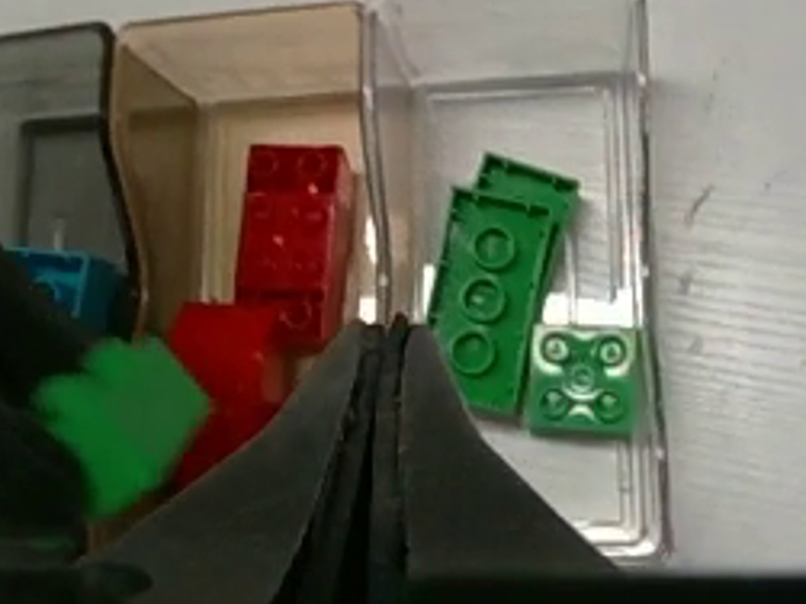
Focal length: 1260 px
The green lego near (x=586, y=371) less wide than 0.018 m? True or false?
false
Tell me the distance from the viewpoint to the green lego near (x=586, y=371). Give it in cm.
The depth is 36.9 cm.
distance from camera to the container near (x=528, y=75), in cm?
Its depth is about 41.7 cm.
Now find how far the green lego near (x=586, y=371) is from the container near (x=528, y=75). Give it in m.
They're about 0.105 m apart.
